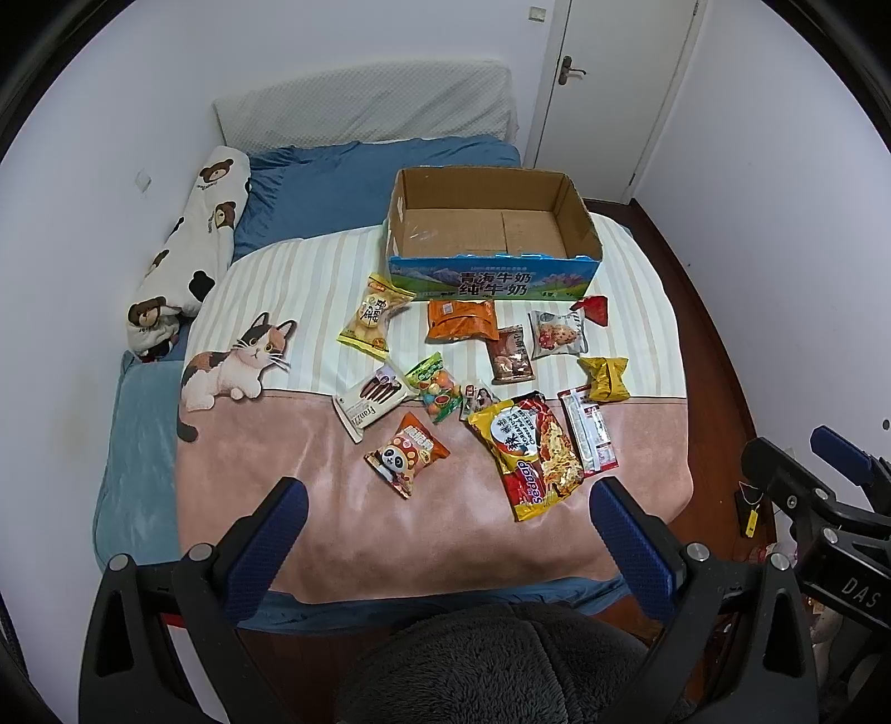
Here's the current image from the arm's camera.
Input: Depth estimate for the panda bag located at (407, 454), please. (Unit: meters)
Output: 0.41 m
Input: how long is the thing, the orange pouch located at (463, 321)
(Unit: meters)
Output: 0.10 m
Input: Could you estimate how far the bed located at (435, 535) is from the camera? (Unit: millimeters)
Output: 398 mm
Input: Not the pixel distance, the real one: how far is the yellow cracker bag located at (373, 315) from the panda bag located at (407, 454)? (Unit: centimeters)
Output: 21 cm
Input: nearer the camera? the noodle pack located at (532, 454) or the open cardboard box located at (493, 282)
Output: The noodle pack
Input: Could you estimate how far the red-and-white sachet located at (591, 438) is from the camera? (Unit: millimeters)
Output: 436 mm
